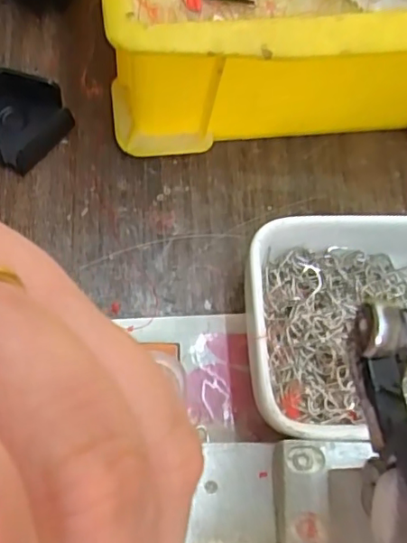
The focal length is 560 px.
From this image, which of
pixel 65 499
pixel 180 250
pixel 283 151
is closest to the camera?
pixel 65 499

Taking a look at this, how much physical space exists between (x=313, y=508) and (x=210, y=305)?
8.8 cm

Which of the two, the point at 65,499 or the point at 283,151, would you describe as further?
the point at 283,151

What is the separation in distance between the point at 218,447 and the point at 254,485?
0.057ft

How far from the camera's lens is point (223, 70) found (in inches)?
8.02

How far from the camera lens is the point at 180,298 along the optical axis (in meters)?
0.23

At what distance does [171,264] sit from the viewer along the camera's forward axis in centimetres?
23.7

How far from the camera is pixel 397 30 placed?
0.650 feet

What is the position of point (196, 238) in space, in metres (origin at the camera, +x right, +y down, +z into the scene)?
(-0.004, -0.014, 0.242)

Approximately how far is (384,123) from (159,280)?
0.403 ft

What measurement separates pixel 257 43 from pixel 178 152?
68 mm

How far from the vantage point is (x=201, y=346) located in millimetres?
225

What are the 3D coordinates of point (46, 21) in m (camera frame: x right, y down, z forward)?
(-0.079, -0.123, 0.279)

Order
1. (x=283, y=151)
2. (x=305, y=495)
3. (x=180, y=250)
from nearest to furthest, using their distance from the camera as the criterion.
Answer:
(x=305, y=495) < (x=180, y=250) < (x=283, y=151)

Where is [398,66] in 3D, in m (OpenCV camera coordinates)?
(0.067, -0.071, 0.213)

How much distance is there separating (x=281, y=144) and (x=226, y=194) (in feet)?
0.12

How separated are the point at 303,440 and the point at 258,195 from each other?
0.370ft

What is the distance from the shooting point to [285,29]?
19.3 cm

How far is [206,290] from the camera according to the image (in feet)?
0.77

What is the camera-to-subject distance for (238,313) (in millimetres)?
233

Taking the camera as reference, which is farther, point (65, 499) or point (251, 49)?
point (251, 49)

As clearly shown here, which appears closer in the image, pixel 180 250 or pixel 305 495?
pixel 305 495

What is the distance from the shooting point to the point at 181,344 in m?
0.22
